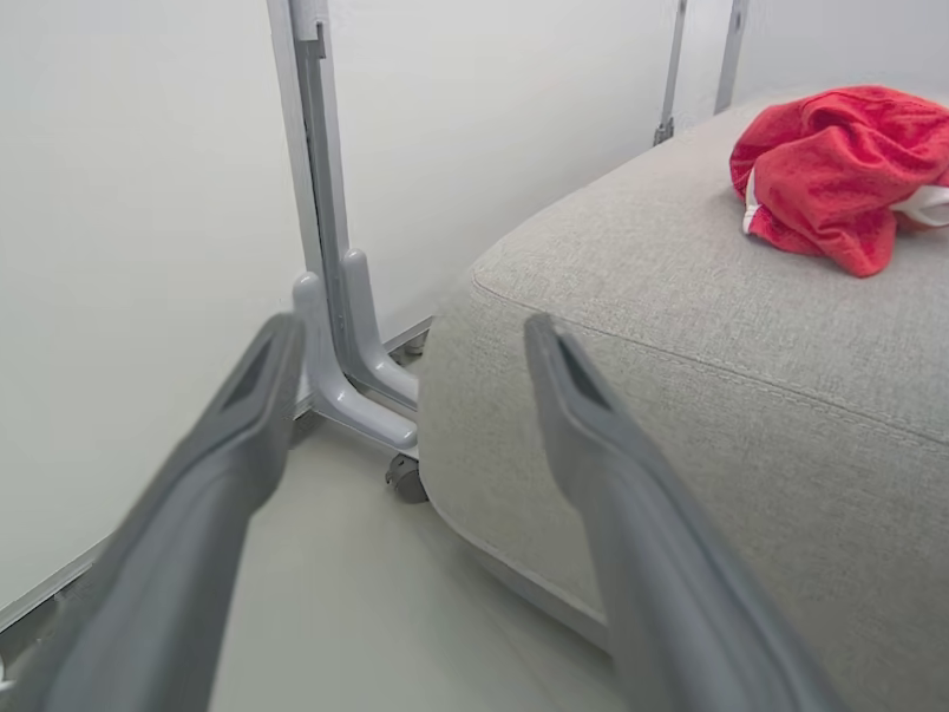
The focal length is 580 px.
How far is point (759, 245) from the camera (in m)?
0.392
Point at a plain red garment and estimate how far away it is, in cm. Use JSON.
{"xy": [838, 152], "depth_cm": 34.0}
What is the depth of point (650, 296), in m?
0.371
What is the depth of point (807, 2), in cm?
113.2
